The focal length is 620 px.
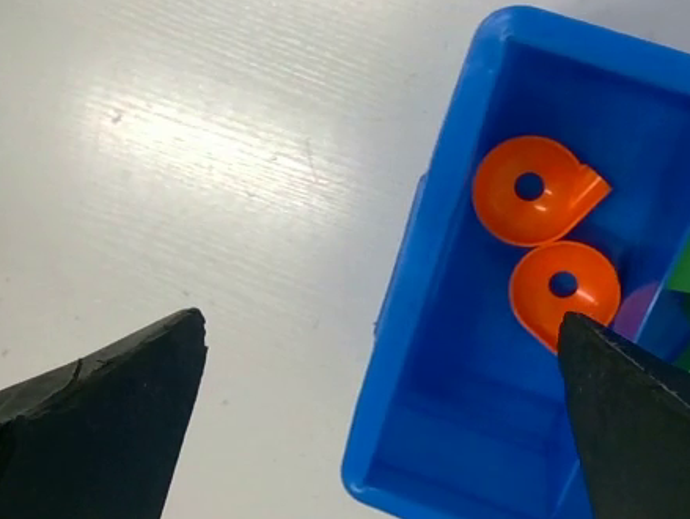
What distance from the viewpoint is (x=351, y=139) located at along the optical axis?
11.52 inches

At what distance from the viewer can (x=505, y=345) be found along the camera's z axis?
30.2cm

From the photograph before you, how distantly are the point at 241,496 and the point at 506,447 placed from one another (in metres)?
0.177

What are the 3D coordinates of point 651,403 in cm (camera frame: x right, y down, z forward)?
(4.6, 2.2, 8.9)

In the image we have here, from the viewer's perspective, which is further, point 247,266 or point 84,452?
point 247,266

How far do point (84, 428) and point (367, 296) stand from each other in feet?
0.735

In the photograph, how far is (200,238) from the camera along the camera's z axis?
333 mm

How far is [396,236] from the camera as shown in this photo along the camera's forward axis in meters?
0.302

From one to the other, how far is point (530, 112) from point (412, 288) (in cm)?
10.4

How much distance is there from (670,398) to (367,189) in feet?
0.729

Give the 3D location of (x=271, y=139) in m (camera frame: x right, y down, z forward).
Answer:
(-0.035, -0.059, 0.304)

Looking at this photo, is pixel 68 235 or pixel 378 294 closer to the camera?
pixel 378 294

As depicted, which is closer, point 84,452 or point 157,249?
point 84,452

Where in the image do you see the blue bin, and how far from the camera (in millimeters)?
(420, 458), 271 millimeters

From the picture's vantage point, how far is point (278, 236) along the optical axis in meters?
0.320

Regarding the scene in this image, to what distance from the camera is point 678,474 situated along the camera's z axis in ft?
0.264

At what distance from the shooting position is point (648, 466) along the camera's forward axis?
0.091 m

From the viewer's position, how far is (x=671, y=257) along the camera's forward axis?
0.221 meters
